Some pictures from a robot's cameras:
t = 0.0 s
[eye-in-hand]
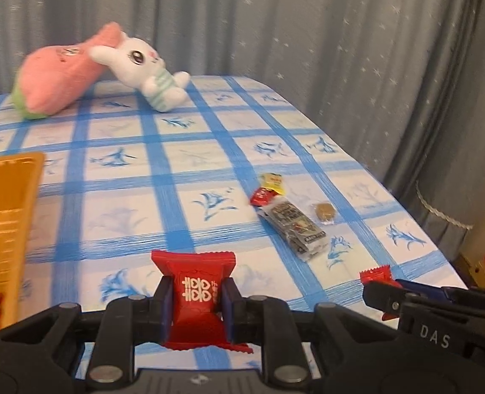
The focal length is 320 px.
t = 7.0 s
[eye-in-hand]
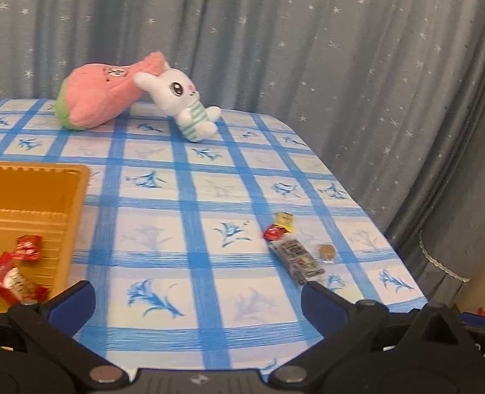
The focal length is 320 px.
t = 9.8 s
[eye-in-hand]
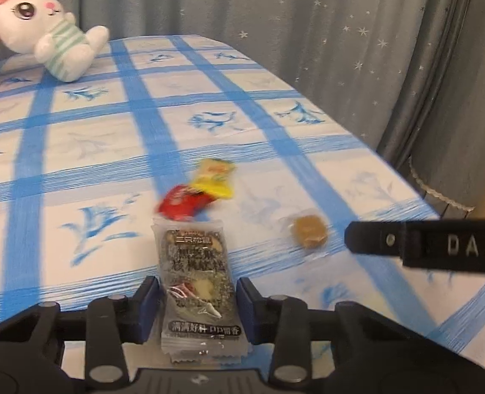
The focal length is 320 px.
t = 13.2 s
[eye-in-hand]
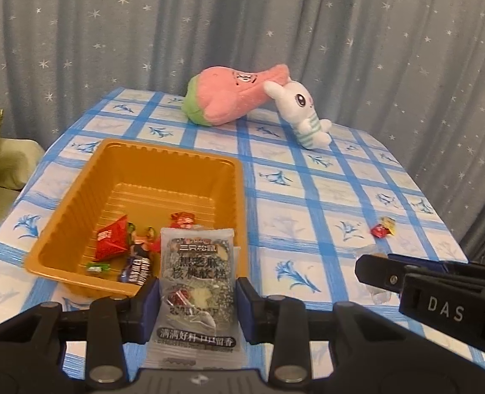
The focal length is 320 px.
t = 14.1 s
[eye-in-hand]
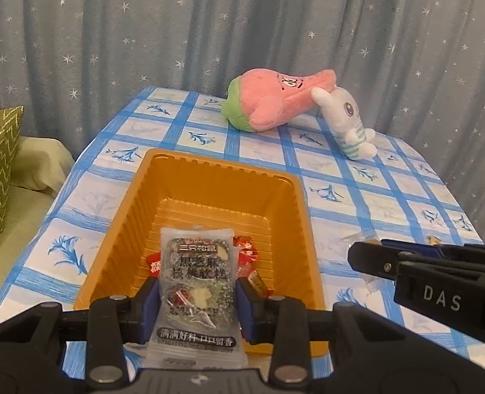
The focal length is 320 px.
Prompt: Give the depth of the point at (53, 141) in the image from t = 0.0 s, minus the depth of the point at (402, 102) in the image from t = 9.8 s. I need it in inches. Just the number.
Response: -25.8

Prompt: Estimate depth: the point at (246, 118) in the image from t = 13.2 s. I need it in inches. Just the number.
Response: 32.1

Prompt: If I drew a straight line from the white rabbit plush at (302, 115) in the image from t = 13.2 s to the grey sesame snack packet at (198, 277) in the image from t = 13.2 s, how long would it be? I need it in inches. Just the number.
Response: 22.9

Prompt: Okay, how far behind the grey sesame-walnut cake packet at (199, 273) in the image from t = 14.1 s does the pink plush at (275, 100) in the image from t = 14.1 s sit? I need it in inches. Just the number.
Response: 18.0

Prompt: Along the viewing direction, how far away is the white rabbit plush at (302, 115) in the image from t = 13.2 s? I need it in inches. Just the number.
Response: 26.2

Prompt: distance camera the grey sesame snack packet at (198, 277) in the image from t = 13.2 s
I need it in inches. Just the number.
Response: 5.8

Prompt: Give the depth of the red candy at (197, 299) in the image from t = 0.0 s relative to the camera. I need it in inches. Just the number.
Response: 5.4

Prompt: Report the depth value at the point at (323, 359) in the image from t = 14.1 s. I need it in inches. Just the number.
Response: 11.2

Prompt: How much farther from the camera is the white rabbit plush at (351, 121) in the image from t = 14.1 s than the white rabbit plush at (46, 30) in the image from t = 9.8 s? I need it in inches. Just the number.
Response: 12.7

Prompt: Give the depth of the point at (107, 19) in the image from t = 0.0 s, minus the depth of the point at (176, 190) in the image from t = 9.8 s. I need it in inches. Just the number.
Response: 15.0

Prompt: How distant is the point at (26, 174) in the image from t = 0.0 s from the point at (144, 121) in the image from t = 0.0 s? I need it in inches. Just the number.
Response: 10.4

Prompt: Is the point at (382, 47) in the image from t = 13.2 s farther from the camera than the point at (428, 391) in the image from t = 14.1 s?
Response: Yes

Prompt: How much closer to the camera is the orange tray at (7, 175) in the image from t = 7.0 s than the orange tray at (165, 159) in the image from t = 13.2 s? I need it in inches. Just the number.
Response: 5.1

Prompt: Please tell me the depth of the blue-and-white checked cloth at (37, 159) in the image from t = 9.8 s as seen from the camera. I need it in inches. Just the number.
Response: 9.1

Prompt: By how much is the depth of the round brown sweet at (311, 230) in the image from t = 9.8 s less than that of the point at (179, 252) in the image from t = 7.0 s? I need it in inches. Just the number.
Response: 7.0

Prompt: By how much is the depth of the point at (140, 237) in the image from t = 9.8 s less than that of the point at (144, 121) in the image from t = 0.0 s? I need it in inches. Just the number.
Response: 13.4

